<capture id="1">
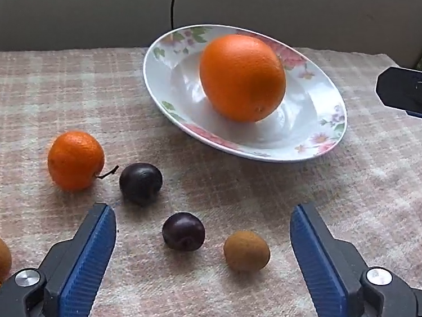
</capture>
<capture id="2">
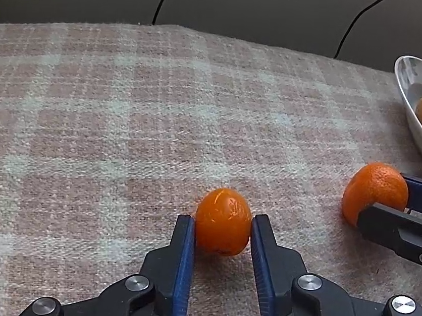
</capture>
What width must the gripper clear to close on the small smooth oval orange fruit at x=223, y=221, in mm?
About 22 mm
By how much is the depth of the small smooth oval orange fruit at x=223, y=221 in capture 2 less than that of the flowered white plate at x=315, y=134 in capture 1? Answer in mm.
157 mm
